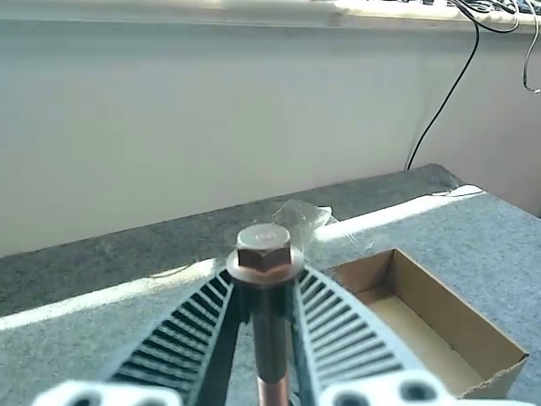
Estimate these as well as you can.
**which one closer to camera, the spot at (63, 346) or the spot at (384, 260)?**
The spot at (63, 346).

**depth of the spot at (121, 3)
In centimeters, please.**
~36 cm.

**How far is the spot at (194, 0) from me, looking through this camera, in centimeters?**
~39 cm.

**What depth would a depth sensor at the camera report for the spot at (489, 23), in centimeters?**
~60 cm.

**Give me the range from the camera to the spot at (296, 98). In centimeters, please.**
~54 cm.

